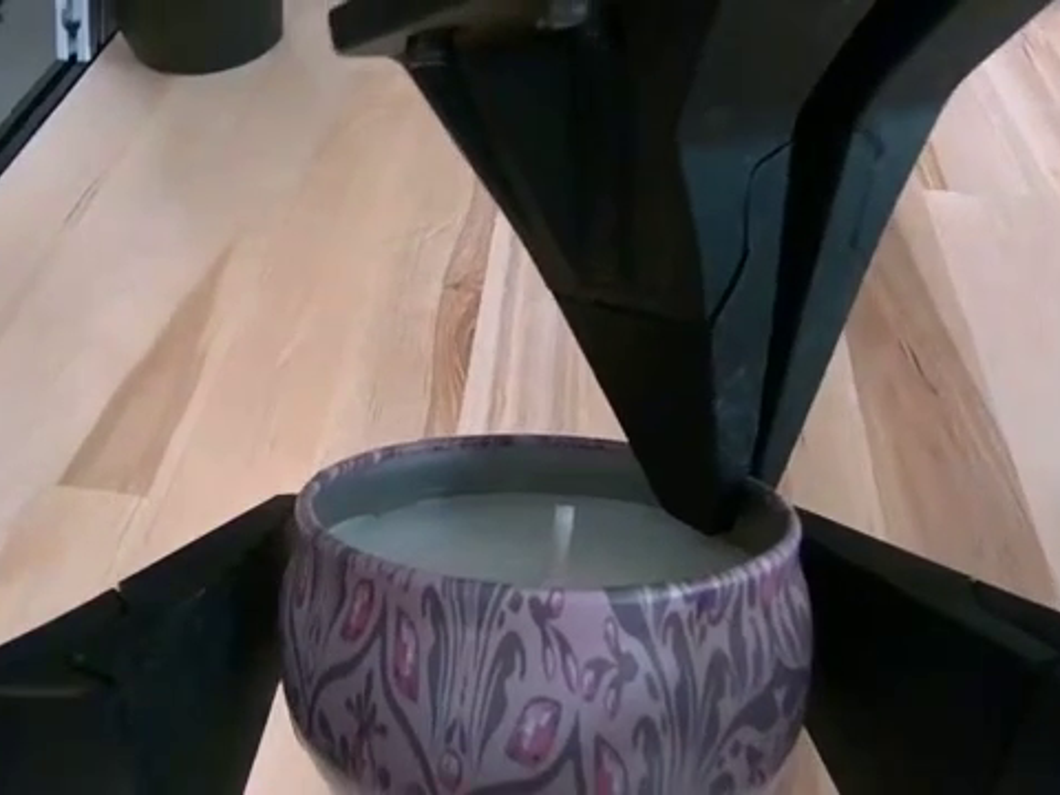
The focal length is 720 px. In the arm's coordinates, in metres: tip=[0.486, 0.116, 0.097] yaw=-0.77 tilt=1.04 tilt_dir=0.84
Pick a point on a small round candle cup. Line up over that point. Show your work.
Small round candle cup: pixel (573, 663)
Spot straight below the gripper: (537, 521)
Error right in the image ≈ 0.001 m
Error up in the image ≈ -0.034 m
Image right, in the arm's axes = (cos(yaw), sin(yaw)) = (cos(-0.77), sin(-0.77)) = (0.718, -0.696)
Image up, in the arm's axes = (-sin(yaw), cos(yaw)) = (0.696, 0.718)
Move = error right × image right + error up × image up = 0.001 × (0.718, -0.696) + (-0.034) × (0.696, 0.718) = (-0.023, -0.025) m
Goal = tip + move = (0.486, 0.116) + (-0.023, -0.025) = (0.463, 0.091) m
Distance to move = √((-0.023)² + (-0.025)²) = 0.034 m
Lined up before moving (within 0.02 m)? 0.034 ≥ 0.02, so no
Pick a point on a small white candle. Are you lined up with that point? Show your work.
Small white candle: pixel (520, 539)
Spot straight below the gripper: (537, 521)
Error right in the image ≈ -0.003 m
Error up in the image ≈ -0.010 m
Image right, in the arm's axes = (cos(yaw), sin(yaw)) = (cos(-0.77), sin(-0.77)) = (0.718, -0.696)
Image up, in the arm's axes = (-sin(yaw), cos(yaw)) = (0.696, 0.718)
Move = error right × image right + error up × image up = -0.003 × (0.718, -0.696) + (-0.010) × (0.696, 0.718) = (-0.009, -0.005) m
Goal = tip + move = (0.486, 0.116) + (-0.009, -0.005) = (0.477, 0.111) m
Distance to move = √((-0.009)² + (-0.005)²) = 0.010 m
Lined up (within 0.02 m)? 0.010 < 0.02, so yes
